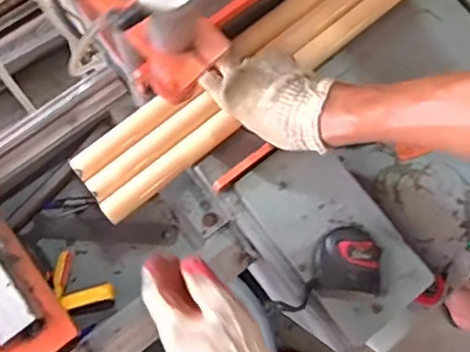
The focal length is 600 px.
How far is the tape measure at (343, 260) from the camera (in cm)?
59.6
